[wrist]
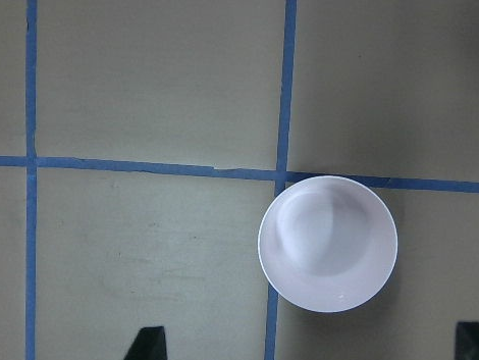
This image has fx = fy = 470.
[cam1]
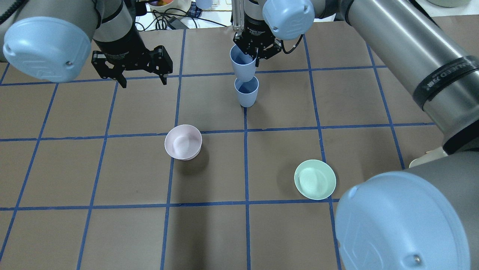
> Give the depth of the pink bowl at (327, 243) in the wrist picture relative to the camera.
44.7 centimeters
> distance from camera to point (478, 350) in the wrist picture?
12.6 centimeters
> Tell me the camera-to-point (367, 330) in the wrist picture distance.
45.6 centimeters
